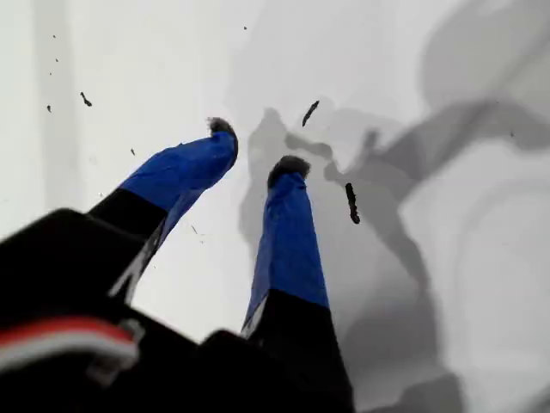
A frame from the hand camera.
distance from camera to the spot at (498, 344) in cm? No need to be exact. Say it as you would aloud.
sixteen centimetres

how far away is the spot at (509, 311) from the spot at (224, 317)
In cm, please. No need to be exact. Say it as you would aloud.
thirteen centimetres

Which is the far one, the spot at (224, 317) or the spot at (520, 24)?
the spot at (224, 317)

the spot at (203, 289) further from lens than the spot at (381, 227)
yes

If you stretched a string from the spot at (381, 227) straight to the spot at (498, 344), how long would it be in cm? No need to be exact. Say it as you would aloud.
six centimetres

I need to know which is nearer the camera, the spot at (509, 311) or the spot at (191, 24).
the spot at (509, 311)

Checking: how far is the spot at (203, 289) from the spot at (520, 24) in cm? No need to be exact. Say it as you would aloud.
seventeen centimetres

